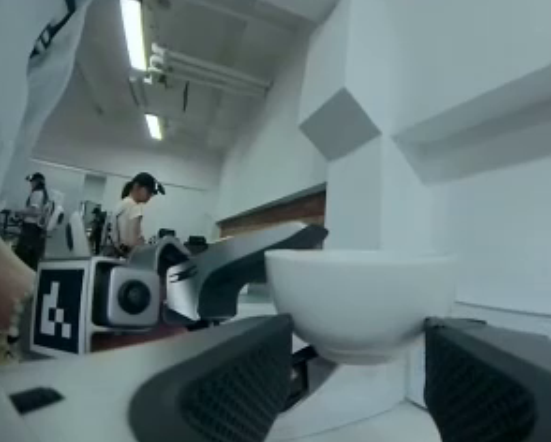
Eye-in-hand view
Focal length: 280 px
Operator: Given pixel <107, 197> and the bowl at <358, 296>, return the one closer to the camera.
Robot: the bowl at <358, 296>
Operator: How far from the camera would you say pixel <415, 281> is? Roughly is fine.
Robot: approximately 0.1m
Operator: Say the depth of pixel <385, 397>. Roughly is fine.
Robot: approximately 0.5m
Operator: I'd like to know the distance between pixel <278, 47> and the bowl at <358, 296>. Roughly is fine.
Robot: approximately 3.1m
Operator: Is pixel <538, 107> or pixel <278, 47> the nearer one?
Robot: pixel <538, 107>
Operator: How far is pixel <255, 176> away from pixel <173, 34>? Roughly is fine.
Robot: approximately 1.9m
Operator: What's the straight distance from pixel <107, 197> over to pixel <385, 397>? Roughly is fine.
Robot: approximately 5.9m
